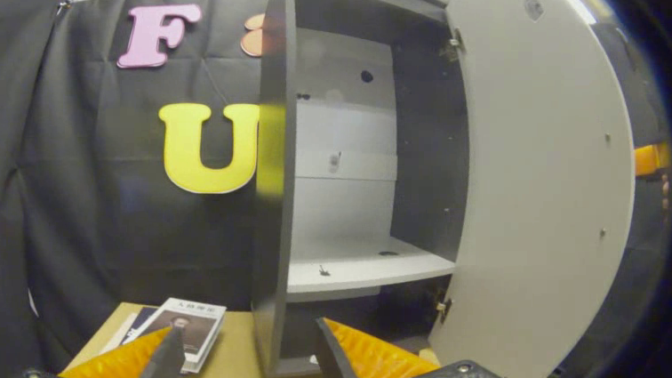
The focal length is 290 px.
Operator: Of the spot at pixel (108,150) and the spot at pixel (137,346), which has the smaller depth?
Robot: The spot at pixel (137,346)
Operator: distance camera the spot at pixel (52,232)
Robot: 570 millimeters
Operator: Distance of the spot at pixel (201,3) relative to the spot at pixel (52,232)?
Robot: 1186 millimeters
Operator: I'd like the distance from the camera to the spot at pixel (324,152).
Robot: 767 millimeters
